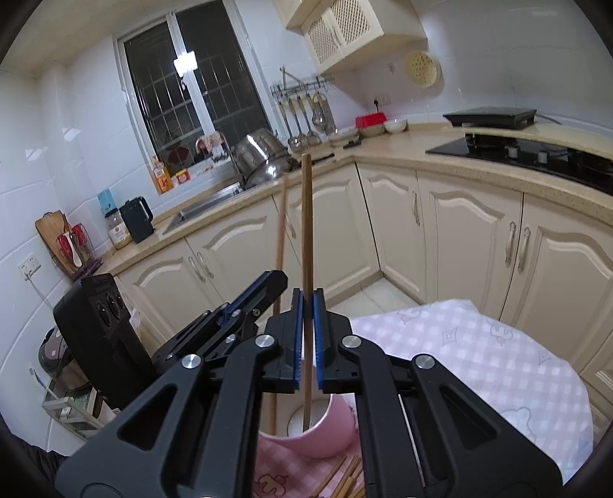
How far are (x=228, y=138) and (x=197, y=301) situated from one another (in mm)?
1078

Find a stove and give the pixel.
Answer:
[536, 157]

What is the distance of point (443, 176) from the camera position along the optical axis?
2.079 feet

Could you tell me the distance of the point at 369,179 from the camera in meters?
1.06

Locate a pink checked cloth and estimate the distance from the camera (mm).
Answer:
(479,356), 204 mm

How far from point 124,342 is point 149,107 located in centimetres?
174.0

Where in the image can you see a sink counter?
(215, 203)

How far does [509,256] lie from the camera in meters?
0.48

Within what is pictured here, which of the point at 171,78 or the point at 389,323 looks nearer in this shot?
the point at 389,323

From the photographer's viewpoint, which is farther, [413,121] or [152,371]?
[413,121]

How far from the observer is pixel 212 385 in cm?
6.2

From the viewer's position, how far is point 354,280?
1.35 metres

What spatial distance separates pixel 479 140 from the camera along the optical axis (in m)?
0.60

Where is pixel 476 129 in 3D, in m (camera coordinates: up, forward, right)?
(0.326, 0.534, 0.514)

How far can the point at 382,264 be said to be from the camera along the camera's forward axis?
52.99 inches

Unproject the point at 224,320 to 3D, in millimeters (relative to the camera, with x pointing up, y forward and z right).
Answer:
(-62, 158, -61)

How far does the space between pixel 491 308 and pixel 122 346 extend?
917 millimetres

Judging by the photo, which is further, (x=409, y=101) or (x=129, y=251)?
(x=409, y=101)

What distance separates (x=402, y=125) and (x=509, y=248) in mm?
1128

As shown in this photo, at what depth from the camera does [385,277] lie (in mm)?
1414
